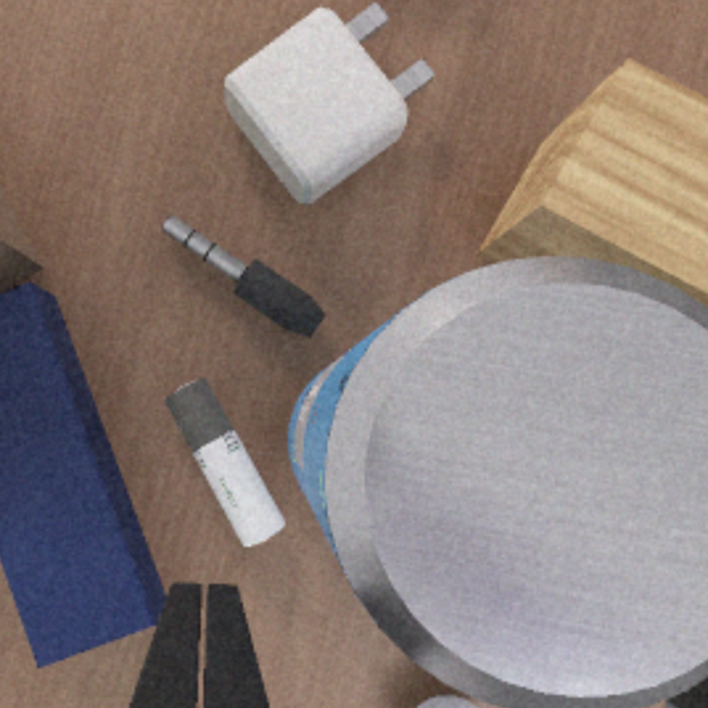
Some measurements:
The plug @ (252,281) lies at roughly 8 inches from the camera.
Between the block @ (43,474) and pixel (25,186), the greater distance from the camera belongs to pixel (25,186).
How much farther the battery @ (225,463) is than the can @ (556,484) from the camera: 4 inches.
